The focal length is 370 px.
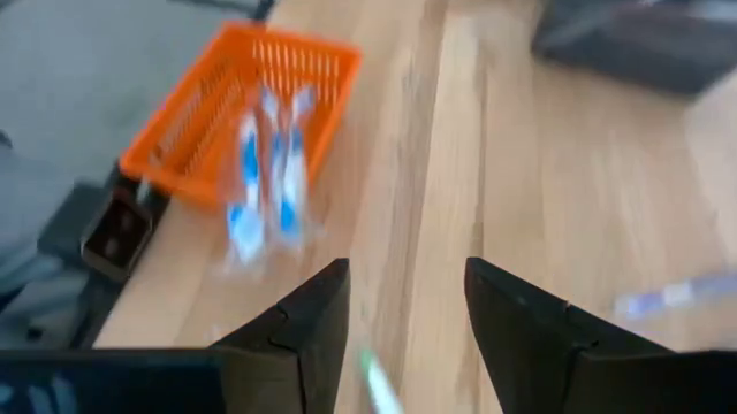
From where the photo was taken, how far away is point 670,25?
1.068 feet

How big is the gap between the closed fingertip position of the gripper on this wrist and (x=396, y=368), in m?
0.138

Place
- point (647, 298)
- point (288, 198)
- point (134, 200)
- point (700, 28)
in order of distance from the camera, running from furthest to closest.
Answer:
point (700, 28) → point (647, 298) → point (134, 200) → point (288, 198)

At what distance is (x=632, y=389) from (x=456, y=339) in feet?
0.650

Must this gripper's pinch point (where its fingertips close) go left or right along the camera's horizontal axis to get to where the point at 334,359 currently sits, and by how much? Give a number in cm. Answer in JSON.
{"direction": "left", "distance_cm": 1.8}

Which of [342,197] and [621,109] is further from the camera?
[621,109]

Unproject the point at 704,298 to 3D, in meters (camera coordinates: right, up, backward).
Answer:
(0.236, -0.064, -0.260)

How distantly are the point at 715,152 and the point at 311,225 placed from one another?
14.47 inches

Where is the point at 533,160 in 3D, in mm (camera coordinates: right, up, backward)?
(138, 41, -313)

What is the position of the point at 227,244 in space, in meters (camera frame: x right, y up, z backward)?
(-0.098, -0.025, -0.255)

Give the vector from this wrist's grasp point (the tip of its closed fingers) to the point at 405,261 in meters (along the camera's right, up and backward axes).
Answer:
(0.014, -0.018, -0.149)

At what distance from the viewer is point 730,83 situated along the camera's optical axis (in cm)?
38.3

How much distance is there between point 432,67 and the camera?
14.30 inches

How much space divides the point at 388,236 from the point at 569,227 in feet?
0.459

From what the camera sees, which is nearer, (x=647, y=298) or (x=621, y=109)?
(x=647, y=298)

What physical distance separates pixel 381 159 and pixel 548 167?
0.463 ft

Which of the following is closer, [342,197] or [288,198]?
[288,198]

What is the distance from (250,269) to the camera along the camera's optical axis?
247mm

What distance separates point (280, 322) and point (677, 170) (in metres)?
0.383

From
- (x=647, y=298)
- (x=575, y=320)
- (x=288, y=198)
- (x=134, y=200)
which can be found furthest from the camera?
(x=647, y=298)

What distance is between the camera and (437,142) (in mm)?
315

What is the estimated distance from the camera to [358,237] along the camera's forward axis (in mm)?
265

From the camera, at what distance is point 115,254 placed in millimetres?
220

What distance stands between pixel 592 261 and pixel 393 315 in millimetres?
153

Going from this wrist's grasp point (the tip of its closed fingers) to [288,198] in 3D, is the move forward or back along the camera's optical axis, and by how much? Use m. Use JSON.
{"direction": "forward", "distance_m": 0.090}

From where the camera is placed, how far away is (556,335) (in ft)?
0.203

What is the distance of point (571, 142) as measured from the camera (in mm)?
327
